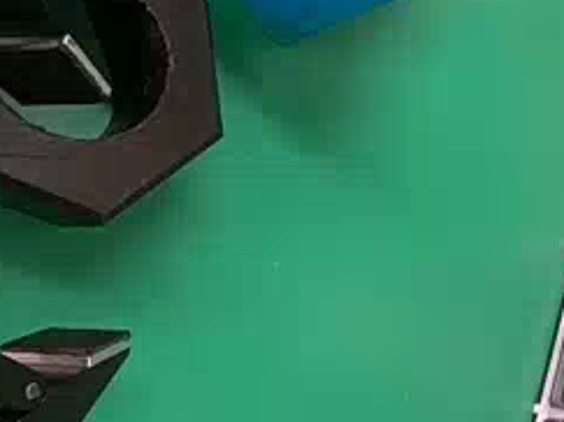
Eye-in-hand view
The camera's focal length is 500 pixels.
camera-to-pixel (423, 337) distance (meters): 0.309
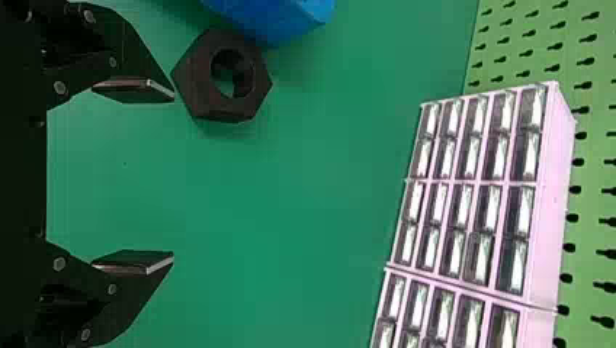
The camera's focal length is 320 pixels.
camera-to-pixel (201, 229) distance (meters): 0.350
